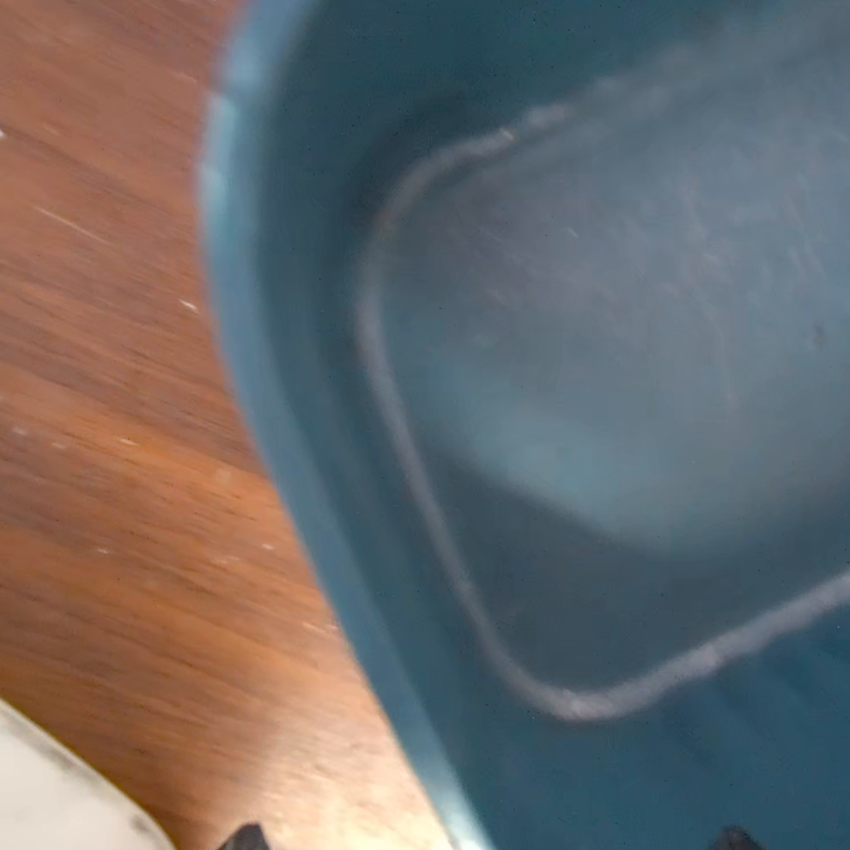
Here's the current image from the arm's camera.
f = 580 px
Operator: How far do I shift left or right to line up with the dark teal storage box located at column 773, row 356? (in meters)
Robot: right by 0.076 m
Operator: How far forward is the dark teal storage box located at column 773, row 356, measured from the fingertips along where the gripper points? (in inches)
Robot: 3.4 in
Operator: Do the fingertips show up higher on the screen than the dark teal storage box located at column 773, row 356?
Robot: no
